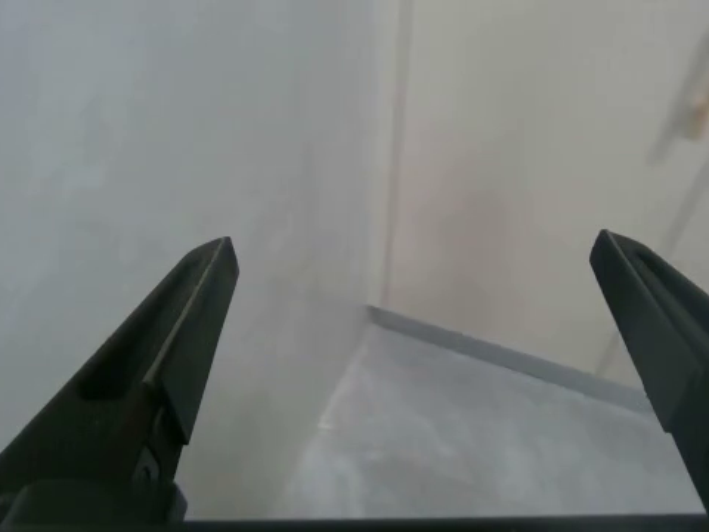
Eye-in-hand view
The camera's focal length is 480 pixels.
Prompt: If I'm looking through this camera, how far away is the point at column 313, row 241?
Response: 63.1 centimeters

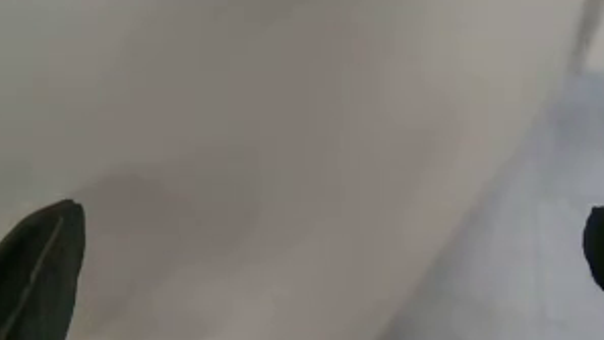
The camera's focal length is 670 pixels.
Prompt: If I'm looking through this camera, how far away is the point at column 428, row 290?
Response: 73.6 centimeters

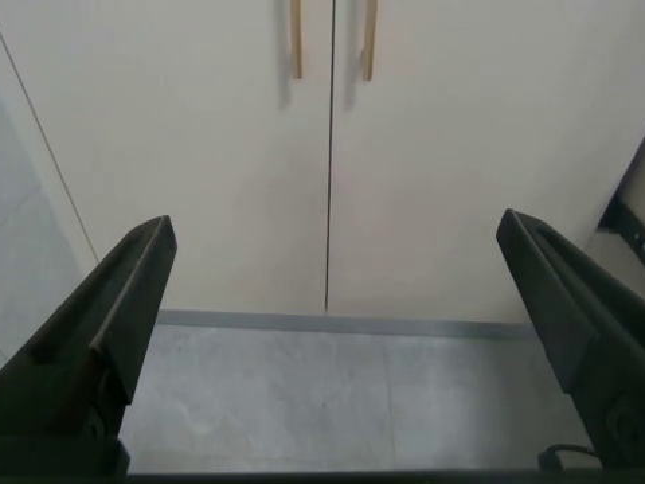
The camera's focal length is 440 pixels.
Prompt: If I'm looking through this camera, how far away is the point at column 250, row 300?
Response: 80.6 centimeters

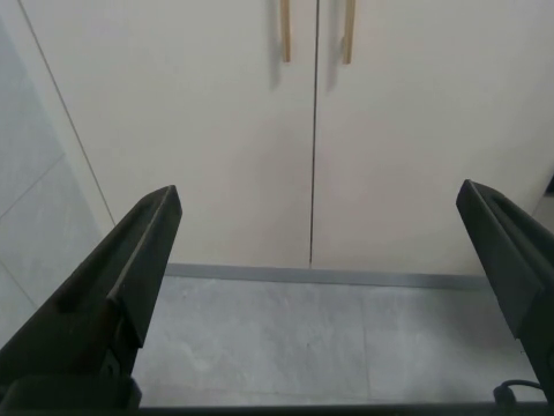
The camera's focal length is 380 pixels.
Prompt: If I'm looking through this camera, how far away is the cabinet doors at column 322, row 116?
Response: 58.7 centimeters

